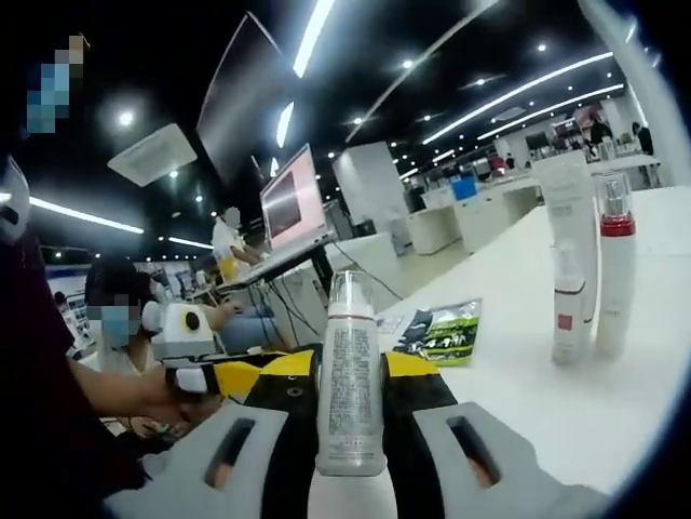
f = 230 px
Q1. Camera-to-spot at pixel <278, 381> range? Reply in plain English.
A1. In this image, the depth of the spot at pixel <278, 381> is roughly 3.1 inches.

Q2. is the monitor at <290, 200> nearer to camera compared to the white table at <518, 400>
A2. No

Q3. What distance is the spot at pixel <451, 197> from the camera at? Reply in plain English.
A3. Relative to the camera, the spot at pixel <451, 197> sits at a depth of 108.2 inches.

